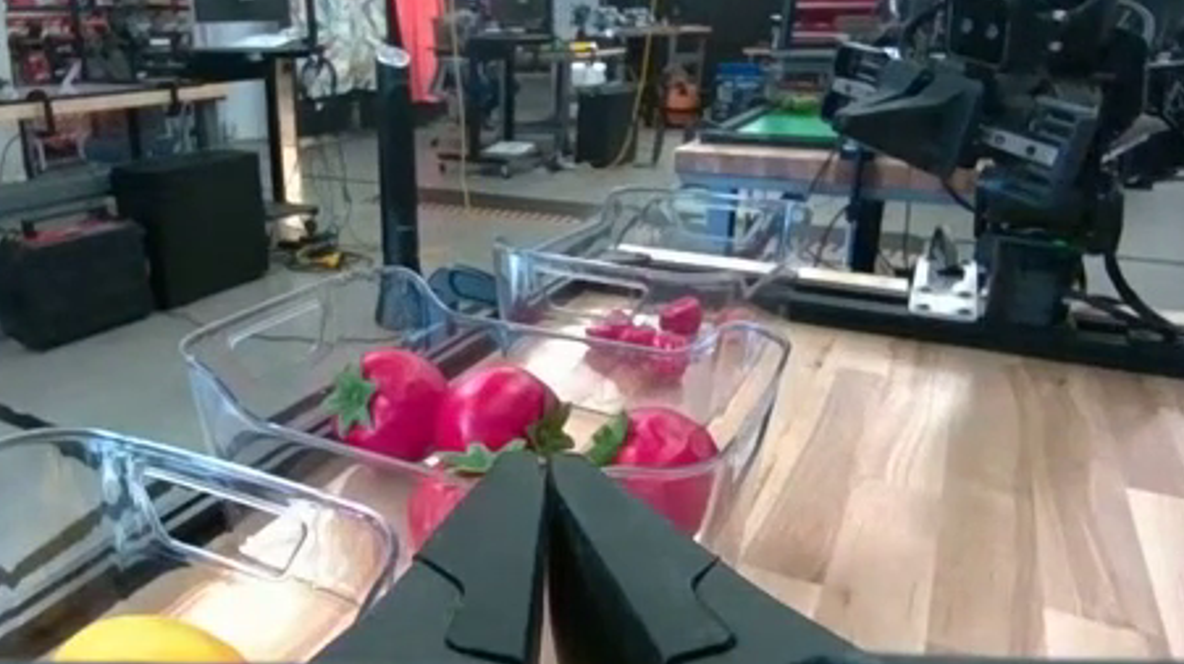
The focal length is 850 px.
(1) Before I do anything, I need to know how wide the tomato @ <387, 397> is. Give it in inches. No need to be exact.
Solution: Roughly 2 in.
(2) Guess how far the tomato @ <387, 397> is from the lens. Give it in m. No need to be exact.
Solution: Roughly 0.46 m.
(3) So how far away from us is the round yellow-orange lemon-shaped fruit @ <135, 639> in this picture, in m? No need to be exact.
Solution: About 0.29 m.
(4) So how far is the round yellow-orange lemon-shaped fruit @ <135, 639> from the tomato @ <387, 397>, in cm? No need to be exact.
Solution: Close to 20 cm.
